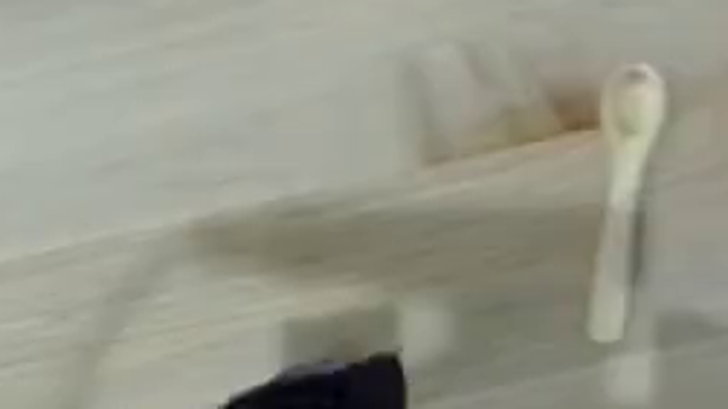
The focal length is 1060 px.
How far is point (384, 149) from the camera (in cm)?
41.6
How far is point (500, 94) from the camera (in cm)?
41.7
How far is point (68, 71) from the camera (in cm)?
41.4
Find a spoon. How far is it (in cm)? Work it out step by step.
Position in the image: (636, 88)
Edges: (621, 339), (637, 63)
Size in pixels = sqrt((637 - 621)^2 + (339 - 63)^2) = 276 px
Actual size: about 10.9 cm
Distance from the camera = focal length * actual size / size in pixels = 1060 * 10.9 / 276 = 41.9 cm
